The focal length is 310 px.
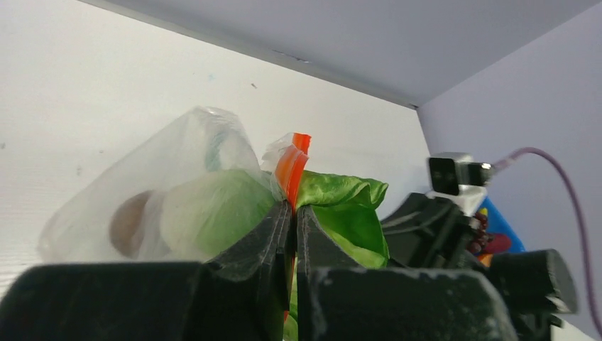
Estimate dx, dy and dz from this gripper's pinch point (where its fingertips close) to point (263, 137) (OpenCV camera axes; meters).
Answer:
(-0.072, -0.083, 0.414)

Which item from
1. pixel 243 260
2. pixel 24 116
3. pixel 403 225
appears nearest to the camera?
pixel 243 260

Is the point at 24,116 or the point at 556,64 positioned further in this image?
the point at 556,64

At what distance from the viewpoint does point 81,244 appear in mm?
347

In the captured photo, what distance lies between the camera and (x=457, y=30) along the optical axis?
700 mm

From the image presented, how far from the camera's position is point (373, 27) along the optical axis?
0.659 meters

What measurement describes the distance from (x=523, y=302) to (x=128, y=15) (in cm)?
64.6

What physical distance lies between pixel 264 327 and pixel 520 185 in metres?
0.865

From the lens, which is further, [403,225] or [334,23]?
[334,23]

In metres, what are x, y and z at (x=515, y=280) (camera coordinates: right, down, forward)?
(0.194, 0.098, 0.281)

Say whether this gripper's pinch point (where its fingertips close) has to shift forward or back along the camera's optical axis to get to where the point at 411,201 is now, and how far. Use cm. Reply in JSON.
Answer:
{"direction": "forward", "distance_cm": 17.4}

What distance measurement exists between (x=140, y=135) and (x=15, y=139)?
0.432ft

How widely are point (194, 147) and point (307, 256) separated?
0.405 m

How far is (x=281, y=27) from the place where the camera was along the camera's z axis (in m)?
0.623

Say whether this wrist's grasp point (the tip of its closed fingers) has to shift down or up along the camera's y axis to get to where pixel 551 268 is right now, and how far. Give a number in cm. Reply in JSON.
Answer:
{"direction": "down", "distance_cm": 6.5}

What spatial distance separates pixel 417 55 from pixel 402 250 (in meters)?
0.637

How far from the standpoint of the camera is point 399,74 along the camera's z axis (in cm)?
83.0

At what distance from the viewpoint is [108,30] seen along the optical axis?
46.1cm

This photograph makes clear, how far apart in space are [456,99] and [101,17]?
2.875 ft

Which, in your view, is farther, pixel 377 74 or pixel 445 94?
pixel 445 94

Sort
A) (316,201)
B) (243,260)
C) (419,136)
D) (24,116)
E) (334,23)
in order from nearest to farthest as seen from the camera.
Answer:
(243,260)
(316,201)
(24,116)
(334,23)
(419,136)

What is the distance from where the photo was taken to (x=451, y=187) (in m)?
0.323

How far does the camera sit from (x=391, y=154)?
2.602 feet

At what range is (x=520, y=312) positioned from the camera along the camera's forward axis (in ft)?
0.929

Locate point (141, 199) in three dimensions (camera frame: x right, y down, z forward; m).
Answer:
(-0.204, 0.031, 0.382)

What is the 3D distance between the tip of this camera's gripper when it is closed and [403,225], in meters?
0.172

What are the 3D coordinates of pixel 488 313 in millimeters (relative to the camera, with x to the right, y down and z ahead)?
(19, 14, 31)
